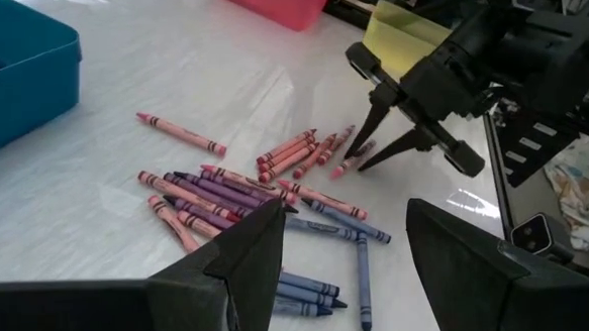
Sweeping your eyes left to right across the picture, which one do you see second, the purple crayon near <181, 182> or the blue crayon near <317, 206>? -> the blue crayon
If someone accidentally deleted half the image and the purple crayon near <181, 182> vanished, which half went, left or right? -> left
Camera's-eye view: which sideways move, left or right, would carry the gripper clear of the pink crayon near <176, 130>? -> right
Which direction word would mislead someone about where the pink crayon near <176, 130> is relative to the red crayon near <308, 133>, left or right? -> right
